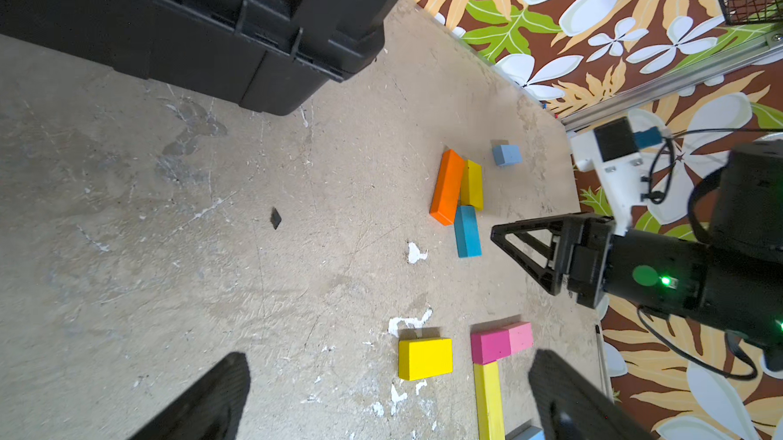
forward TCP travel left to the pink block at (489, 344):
17.5 cm
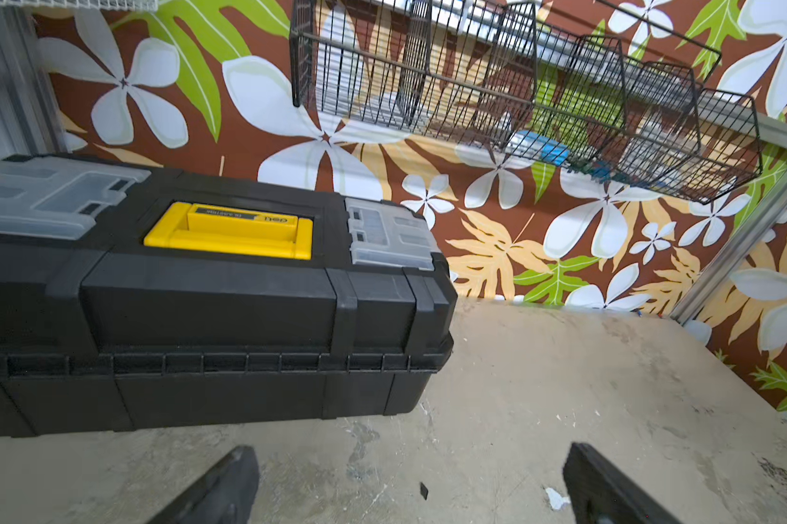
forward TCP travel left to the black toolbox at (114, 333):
13.0 cm
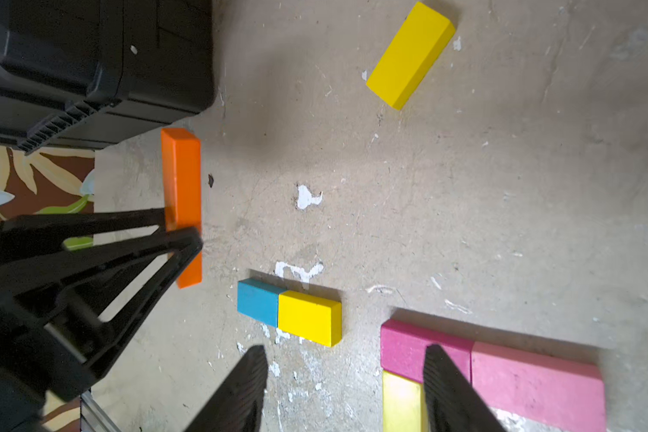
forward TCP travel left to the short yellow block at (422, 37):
15.5 cm
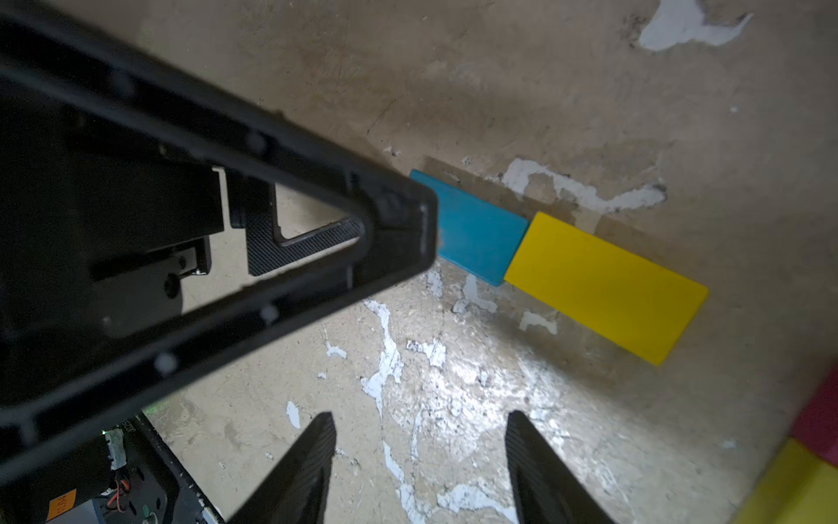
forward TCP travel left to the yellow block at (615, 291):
3.0 cm
